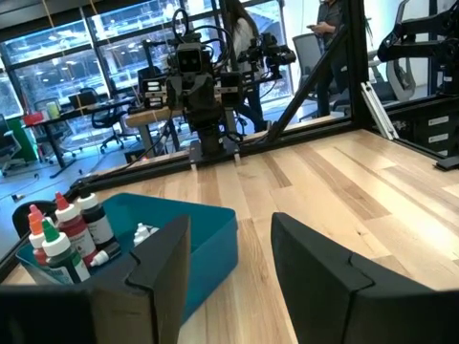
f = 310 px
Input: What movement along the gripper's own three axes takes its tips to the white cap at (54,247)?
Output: left 17.9 centimeters, down 14.0 centimeters, forward 19.9 centimeters
